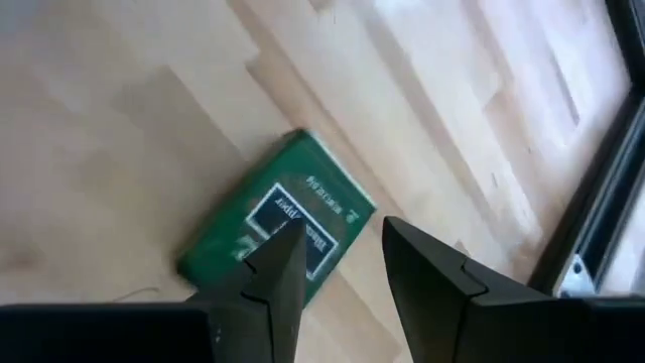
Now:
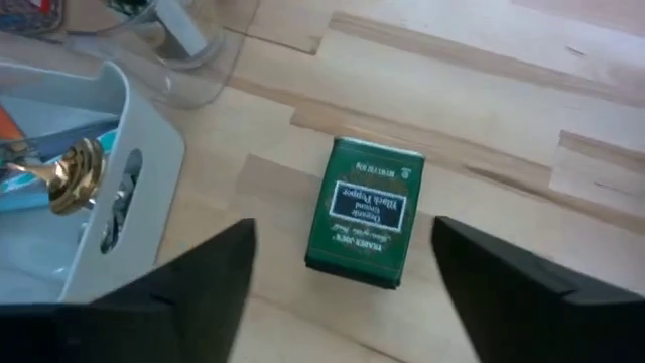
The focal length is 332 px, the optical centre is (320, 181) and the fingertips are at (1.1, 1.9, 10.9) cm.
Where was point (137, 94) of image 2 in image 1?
out of view
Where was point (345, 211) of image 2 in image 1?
[265, 224]
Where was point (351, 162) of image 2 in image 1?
[303, 169]
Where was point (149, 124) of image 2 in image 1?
out of view
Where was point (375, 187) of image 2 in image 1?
[314, 215]
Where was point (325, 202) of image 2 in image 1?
[248, 200]
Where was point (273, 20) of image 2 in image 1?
out of view
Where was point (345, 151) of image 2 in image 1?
[304, 151]
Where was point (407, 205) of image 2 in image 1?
[334, 253]
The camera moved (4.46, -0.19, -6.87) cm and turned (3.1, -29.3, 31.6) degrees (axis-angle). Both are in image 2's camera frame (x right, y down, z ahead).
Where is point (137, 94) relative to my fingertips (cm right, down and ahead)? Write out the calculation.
In image 1: out of view, so can't triangulate
Estimated depth ≈ 17.6 cm
Right of the camera = (x - centre x) × depth / focal length = (137 - 320) × 17.6 / 332 = -9.7 cm
Down from the camera = (y - centre y) × depth / focal length = (94 - 181) × 17.6 / 332 = -4.6 cm
Offset = (right, down, depth) - fingertips = (-9.7, -4.6, 17.6) - (1.1, 1.9, 10.9) = (-10.8, -6.5, 6.7) cm
Would closing now pinch that exact spot? no
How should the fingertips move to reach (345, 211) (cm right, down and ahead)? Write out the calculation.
In image 1: (265, 224)
Lens distortion: small
With the camera's turn undone = (265, 224) rotated by (-3.1, 29.3, -31.6) degrees = (471, 221)
Disparity in x = 471 - 345 = 126 px
Pixels from centre = 471 - 320 = 151 px
Depth = (focal length × move right - pixels from centre × move ahead) / disparity = (332 × 4.46 - 151 × (-6.87)) / 126 = (1480.72 - (-1037.37)) / 126 = 2518.09 / 126 = 20.0 cm
Right of the camera = (x - centre x) × depth / focal length = (345 - 320) × 20.0 / 332 = 1.5 cm
Down from the camera = (y - centre y) × depth / focal length = (211 - 181) × 20.0 / 332 = 1.8 cm
Offset = (right, down, depth) - fingertips = (1.5, 1.8, 20.0) - (1.1, 1.9, 10.9) = (0.4, -0.1, 9.1) cm
Would closing now pinch that exact spot? no
